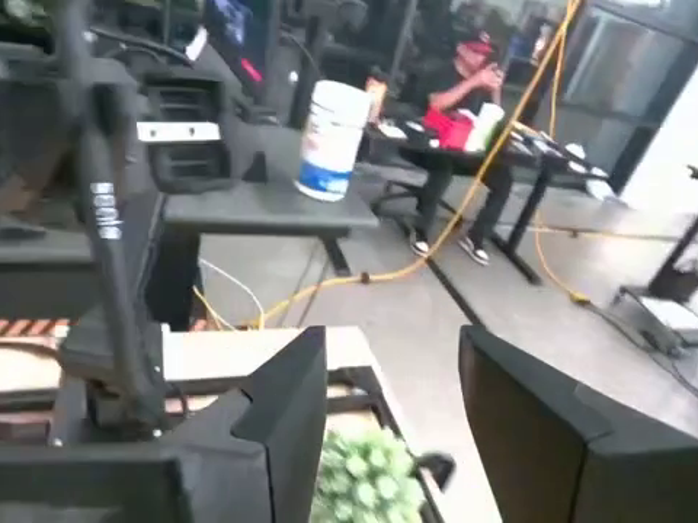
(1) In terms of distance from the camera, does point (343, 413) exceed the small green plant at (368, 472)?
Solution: Yes
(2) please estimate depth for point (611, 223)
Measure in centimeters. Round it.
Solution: About 447 centimeters.
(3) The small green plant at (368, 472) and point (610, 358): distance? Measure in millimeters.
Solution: approx 2554 millimeters
